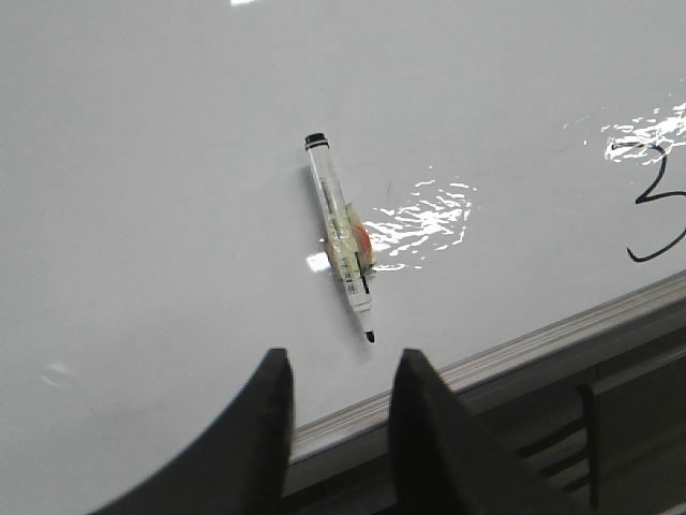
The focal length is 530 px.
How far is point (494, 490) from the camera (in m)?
0.07
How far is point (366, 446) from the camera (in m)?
0.36
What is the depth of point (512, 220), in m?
0.37
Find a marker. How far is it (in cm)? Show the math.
Pixel: (348, 247)
Edge pixels: (316, 133), (375, 339)
Size in the image = √((375 - 316)² + (339 - 133)²) = 214 px
True size ≈ 13.6 cm
Distance = focal length · true size / size in the image = 530 · 13.6 / 214 = 33.7 cm
